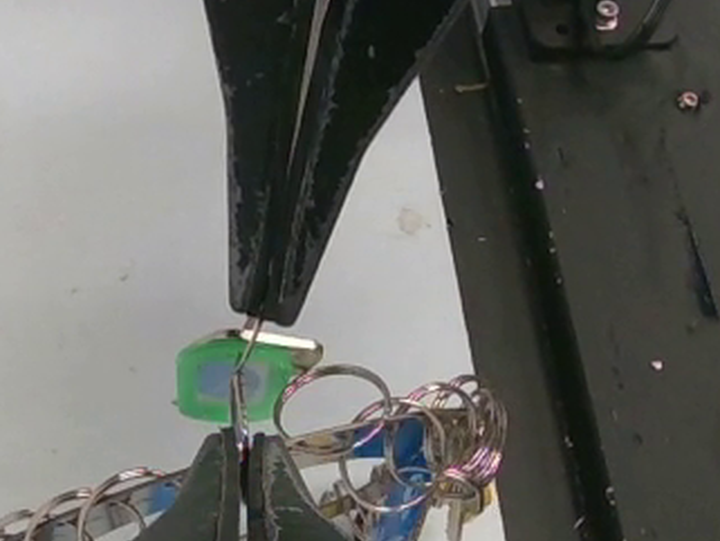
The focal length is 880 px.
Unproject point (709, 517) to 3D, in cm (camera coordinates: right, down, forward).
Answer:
(13.0, 9.3, 33.7)

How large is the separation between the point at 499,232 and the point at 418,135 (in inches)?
2.23

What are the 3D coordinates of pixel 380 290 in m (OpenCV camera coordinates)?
(0.008, 0.009, 0.365)

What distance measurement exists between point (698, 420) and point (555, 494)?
2.50 inches

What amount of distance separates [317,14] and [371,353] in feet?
0.825

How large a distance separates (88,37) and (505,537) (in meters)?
0.285

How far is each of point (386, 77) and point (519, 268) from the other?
0.288 metres

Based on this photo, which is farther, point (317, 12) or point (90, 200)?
point (90, 200)

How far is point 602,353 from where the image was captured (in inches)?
14.29

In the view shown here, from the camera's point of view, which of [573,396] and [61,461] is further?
[573,396]

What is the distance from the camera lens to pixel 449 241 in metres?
0.385

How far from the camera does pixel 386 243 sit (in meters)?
0.377

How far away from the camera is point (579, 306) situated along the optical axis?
1.221 ft

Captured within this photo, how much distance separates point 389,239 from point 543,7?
0.466 feet

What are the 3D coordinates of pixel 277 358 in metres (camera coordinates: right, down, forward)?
(-0.015, 0.016, 0.155)

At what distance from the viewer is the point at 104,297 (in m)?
0.345

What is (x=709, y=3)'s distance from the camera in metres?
0.455

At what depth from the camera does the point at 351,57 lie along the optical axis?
0.109 metres

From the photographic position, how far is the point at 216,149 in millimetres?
384

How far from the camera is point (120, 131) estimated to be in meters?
0.381

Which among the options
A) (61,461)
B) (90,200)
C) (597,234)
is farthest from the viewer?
(597,234)

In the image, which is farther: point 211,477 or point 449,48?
point 449,48

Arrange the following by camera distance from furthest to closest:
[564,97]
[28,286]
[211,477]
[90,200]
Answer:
[564,97]
[90,200]
[28,286]
[211,477]
